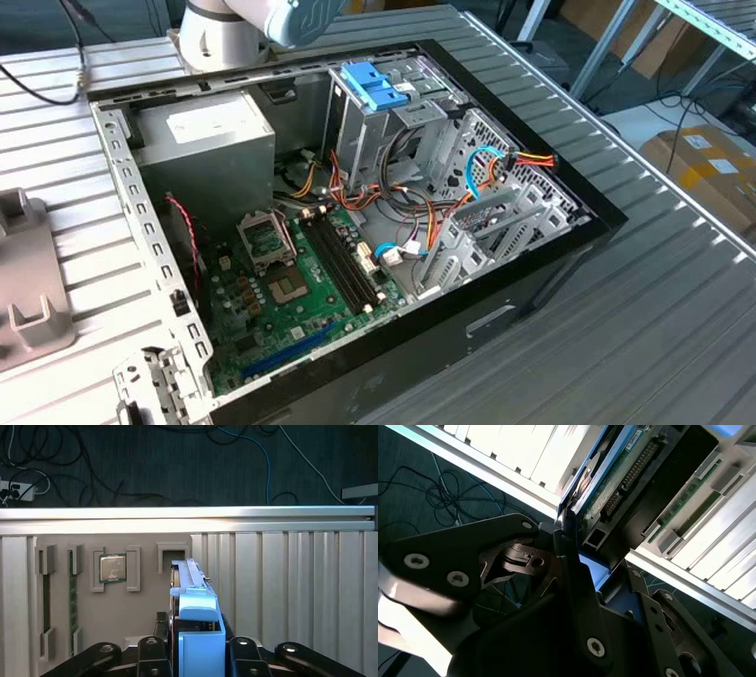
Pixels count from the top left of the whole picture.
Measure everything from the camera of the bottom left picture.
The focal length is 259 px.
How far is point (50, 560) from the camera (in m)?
0.329
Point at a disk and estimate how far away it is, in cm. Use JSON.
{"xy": [194, 619], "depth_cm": 11.7}
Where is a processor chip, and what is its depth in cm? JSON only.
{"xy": [111, 568], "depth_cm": 34.0}
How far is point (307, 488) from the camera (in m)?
1.244
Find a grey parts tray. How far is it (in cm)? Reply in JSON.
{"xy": [146, 614], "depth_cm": 35.1}
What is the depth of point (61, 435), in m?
1.166
